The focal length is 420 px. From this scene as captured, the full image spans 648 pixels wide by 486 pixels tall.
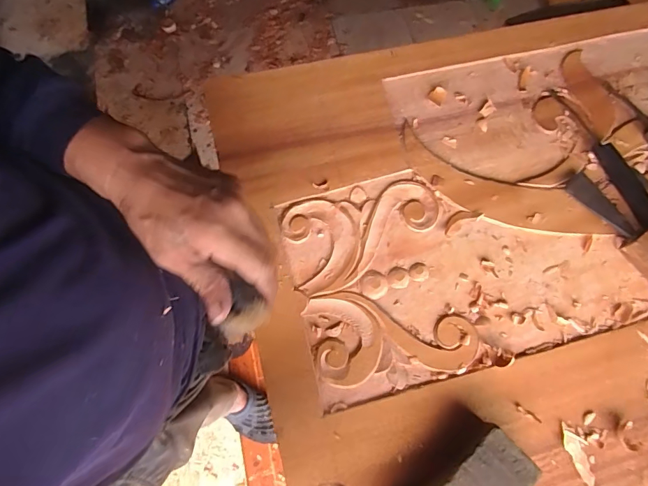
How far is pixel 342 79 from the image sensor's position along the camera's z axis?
0.521 m

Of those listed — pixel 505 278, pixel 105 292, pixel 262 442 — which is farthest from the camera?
pixel 262 442

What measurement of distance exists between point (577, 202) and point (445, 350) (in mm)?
234

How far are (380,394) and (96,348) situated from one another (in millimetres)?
252

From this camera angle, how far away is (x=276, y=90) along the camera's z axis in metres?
0.519

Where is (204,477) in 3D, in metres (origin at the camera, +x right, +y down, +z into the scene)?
(-0.332, 0.664, 1.217)

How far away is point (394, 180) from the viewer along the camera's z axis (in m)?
0.480

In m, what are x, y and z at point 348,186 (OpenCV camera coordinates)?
(0.030, -0.064, 0.478)

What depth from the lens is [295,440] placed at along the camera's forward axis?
399 millimetres

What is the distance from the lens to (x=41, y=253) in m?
0.277

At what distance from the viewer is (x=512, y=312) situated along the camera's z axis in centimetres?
43.3

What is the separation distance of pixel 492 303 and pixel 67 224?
0.390m

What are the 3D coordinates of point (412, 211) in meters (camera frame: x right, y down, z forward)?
(0.102, -0.035, 0.469)

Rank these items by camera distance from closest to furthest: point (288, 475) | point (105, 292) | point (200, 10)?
1. point (105, 292)
2. point (288, 475)
3. point (200, 10)

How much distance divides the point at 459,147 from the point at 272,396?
35.0 centimetres

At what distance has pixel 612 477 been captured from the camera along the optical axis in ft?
1.242

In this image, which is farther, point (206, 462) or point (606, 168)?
point (206, 462)

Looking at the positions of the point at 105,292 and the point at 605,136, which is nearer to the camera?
the point at 105,292

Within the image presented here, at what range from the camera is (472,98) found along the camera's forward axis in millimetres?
515

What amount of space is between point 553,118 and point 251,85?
37.7 cm

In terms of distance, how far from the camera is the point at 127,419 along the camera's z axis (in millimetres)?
322

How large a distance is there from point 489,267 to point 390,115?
217 mm

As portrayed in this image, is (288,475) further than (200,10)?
No
